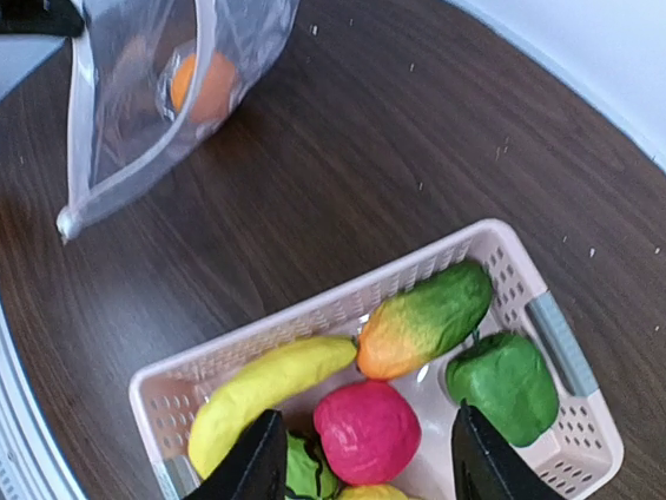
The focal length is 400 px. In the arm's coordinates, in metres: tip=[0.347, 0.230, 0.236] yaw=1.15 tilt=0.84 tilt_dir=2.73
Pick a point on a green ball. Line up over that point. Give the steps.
Green ball: at (311, 481)
Spot straight below the gripper: (373, 403)
Offset right in the image ≈ -0.040 m
Offset up in the image ≈ -0.054 m
Image right, in the arm's axes = (cos(yaw), sin(yaw)) = (cos(1.15), sin(1.15)) = (0.408, 0.913)
Image up, in the arm's axes = (-sin(yaw), cos(yaw)) = (-0.913, 0.408)
Move = offset right × image right + offset up × image up = -0.040 × (0.408, 0.913) + (-0.054) × (-0.913, 0.408) = (0.033, -0.059) m
Target = tip + move = (0.347, 0.230) + (0.033, -0.059) = (0.380, 0.171) m
Distance to move = √(0.033² + (-0.059)²) = 0.068 m
Already lined up (within 0.02 m)? 0.068 ≥ 0.02, so no
